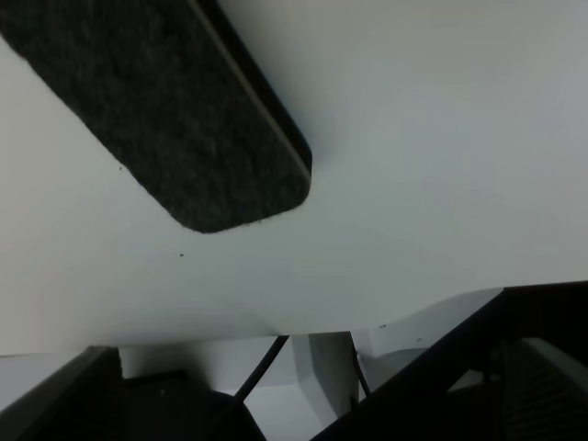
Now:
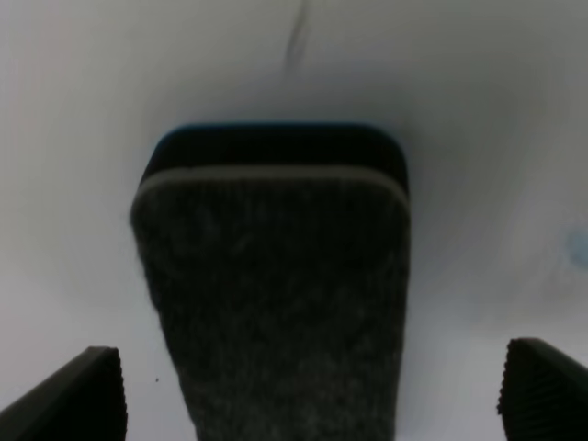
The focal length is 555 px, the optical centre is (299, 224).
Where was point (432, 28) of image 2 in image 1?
out of view
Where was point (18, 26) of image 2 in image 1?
out of view
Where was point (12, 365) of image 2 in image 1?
[23, 249]
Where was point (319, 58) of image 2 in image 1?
out of view
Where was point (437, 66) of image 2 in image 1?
out of view
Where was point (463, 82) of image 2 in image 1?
out of view
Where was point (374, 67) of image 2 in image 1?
out of view
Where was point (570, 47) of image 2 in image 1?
out of view
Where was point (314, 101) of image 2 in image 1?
out of view
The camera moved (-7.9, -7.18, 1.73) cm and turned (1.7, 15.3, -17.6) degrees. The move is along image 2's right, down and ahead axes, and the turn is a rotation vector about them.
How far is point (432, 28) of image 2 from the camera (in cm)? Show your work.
Same point in image 1: out of view, so can't triangulate
Depth ≈ 9.7 cm
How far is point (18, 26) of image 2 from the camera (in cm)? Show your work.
Same point in image 1: out of view, so can't triangulate
Depth ≈ 10.3 cm
